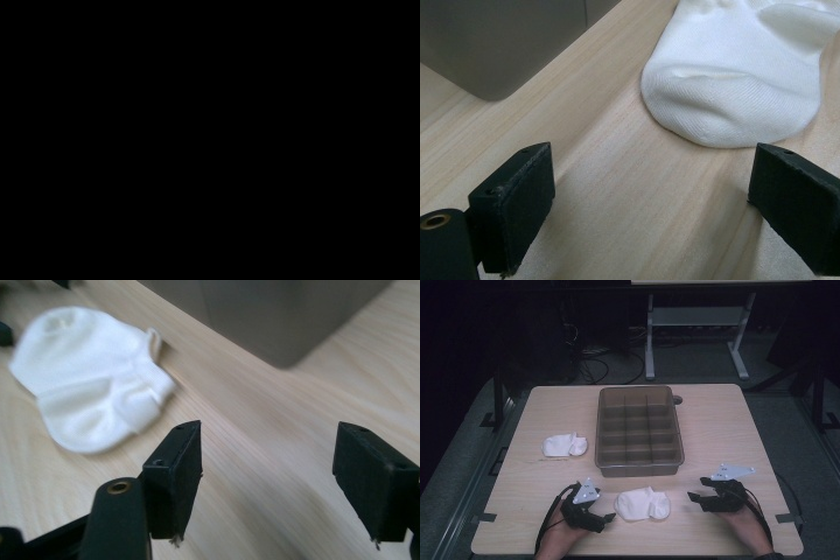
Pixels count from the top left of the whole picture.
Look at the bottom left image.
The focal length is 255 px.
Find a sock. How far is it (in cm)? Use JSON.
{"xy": [89, 385], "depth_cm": 16.8}
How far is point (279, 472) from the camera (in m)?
0.132
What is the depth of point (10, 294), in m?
0.244
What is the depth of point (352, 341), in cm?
17.7
